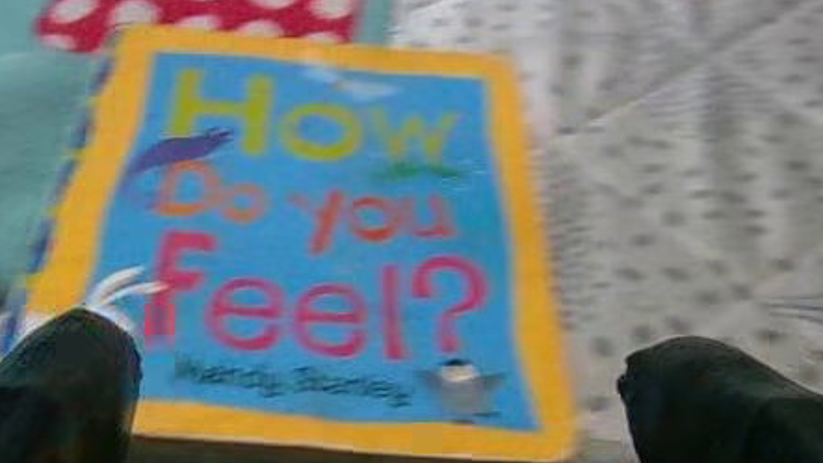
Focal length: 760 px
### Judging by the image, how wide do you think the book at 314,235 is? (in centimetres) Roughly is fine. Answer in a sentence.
The width of the book at 314,235 is 17 cm.

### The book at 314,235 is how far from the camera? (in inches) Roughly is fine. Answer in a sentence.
The depth of the book at 314,235 is 10 in.

